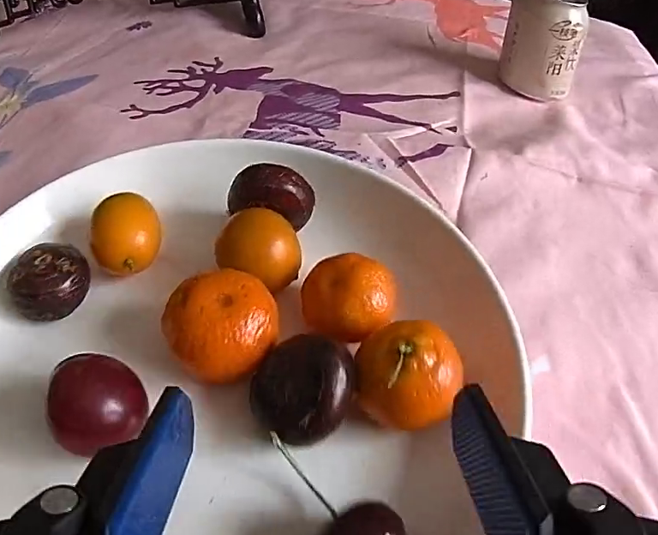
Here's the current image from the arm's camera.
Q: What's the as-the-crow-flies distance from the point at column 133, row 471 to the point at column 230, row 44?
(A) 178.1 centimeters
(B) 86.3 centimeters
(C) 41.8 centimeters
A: C
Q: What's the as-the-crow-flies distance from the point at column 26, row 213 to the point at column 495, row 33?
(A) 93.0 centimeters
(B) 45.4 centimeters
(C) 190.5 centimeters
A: B
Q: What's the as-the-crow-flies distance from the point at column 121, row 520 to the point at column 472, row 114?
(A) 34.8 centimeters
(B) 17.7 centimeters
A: A
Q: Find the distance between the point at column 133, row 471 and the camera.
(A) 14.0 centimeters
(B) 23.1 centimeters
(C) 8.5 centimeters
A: C
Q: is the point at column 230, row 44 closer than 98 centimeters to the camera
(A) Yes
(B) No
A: A
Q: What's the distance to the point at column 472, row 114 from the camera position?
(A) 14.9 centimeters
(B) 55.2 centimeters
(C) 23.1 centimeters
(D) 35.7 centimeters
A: D
